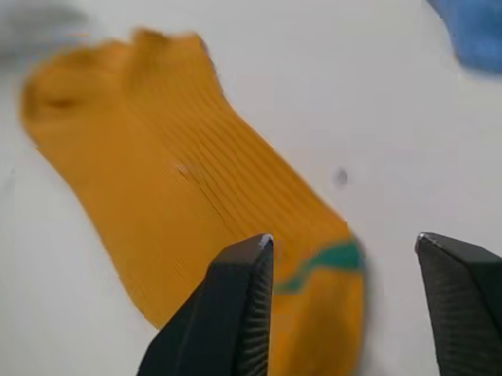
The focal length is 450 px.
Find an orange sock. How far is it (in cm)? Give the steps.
Location: (175, 180)
Edge pixels: (125, 286), (283, 161)
Apparent size = sqrt((283 - 125)**2 + (286 - 161)**2) = 201 px
Physical size ~ 7.1 cm
Distance from the camera = focal length * physical size / apparent size = 450 * 7.1 / 201 = 15.9 cm
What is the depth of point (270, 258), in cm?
9.9
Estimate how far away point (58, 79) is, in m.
0.217
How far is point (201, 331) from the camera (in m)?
0.064
